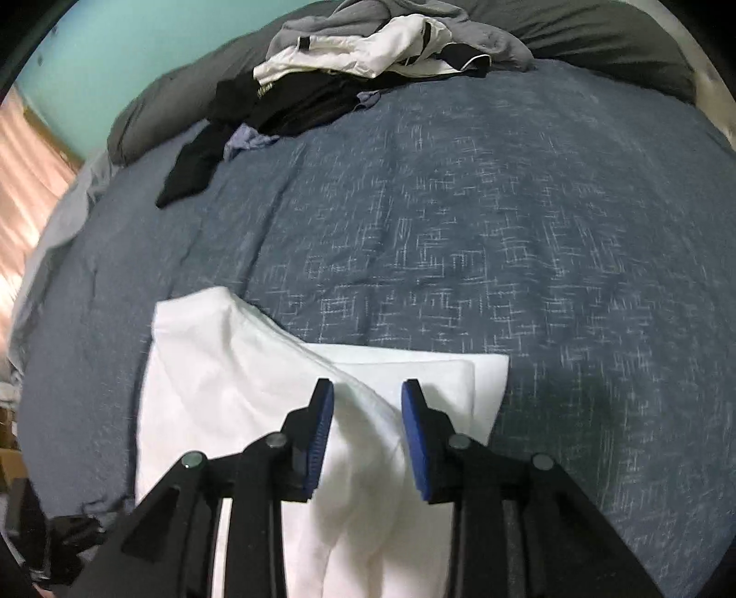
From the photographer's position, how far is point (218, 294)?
163 millimetres

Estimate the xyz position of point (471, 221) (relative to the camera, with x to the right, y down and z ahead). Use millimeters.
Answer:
(70, -60, 172)

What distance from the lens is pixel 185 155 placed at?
1.198 ft

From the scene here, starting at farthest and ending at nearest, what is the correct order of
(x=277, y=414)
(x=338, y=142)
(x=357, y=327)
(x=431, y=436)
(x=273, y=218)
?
(x=338, y=142), (x=273, y=218), (x=357, y=327), (x=277, y=414), (x=431, y=436)

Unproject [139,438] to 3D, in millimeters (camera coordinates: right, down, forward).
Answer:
(-182, 101, 157)

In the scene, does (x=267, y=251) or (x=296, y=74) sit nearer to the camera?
(x=267, y=251)

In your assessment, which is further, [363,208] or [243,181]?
[243,181]

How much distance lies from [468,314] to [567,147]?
0.211 m

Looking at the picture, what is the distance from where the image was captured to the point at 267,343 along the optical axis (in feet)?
0.472

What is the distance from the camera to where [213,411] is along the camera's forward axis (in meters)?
0.139

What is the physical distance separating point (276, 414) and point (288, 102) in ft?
1.307

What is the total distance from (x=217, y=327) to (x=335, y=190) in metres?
0.148

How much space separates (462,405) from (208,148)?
0.494m

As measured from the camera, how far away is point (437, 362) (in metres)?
0.130

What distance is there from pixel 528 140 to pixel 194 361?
327 mm

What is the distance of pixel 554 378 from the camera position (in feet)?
0.375

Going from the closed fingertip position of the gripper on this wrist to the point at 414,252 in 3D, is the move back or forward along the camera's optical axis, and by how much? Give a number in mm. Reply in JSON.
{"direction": "forward", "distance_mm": 43}

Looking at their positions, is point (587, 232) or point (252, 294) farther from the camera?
point (252, 294)

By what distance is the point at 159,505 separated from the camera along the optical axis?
40mm

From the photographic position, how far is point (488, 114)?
0.236 meters

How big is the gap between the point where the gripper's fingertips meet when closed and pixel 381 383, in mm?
8

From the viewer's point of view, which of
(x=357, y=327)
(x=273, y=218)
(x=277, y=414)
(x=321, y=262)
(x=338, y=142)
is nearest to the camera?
(x=277, y=414)

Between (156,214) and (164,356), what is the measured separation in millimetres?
337

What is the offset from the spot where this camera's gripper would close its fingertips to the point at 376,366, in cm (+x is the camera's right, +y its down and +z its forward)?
(0.4, -1.0, 0.9)

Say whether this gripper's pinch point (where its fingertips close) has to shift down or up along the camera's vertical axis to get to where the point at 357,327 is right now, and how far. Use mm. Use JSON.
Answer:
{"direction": "up", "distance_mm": 28}

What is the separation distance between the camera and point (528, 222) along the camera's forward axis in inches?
6.30

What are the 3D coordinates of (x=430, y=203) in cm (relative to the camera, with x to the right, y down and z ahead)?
(4.6, -7.8, 19.0)
